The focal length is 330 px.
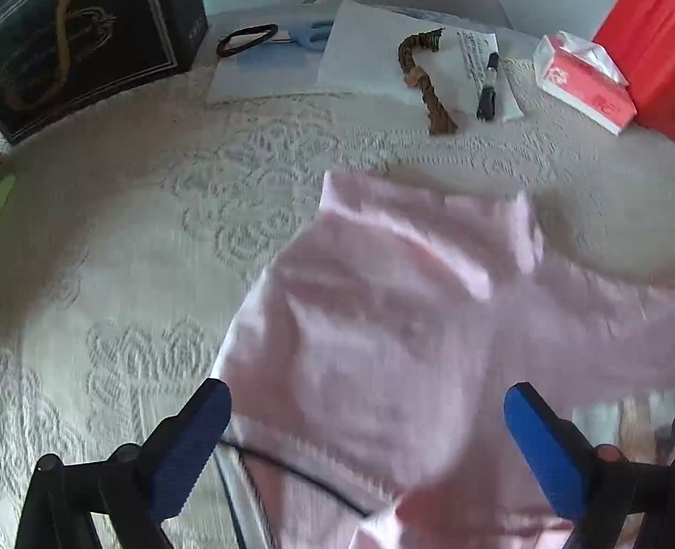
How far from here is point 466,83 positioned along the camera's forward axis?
257 mm

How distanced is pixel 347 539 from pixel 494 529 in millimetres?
88

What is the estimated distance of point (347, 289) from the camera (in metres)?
0.189

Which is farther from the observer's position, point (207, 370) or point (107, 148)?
point (107, 148)

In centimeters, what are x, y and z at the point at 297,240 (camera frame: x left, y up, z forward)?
(2.4, 2.1, 19.8)

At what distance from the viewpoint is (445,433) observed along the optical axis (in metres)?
0.157

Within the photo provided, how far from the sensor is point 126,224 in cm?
20.0

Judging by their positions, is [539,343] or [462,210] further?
[462,210]

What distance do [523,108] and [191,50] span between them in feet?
1.093

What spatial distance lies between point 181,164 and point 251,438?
192 millimetres

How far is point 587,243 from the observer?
0.679 feet

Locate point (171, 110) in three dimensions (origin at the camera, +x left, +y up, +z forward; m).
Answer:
(0.147, 0.142, 0.237)

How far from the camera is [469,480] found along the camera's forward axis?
14.7 cm

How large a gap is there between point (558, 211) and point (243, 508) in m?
0.298

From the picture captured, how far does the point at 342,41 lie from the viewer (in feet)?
0.848

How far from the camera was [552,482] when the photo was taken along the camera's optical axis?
59 mm

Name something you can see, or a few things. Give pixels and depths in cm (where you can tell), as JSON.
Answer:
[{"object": "pen", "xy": [487, 85], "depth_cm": 25.3}, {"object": "red tissue box", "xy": [581, 80], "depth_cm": 22.6}, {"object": "dark box", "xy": [81, 26]}, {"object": "cream embossed bedspread", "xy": [124, 247], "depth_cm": 19.4}, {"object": "pale pink garment", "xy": [393, 311], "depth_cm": 18.6}, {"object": "brown braided cord", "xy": [425, 80]}]

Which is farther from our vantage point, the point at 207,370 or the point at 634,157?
the point at 634,157
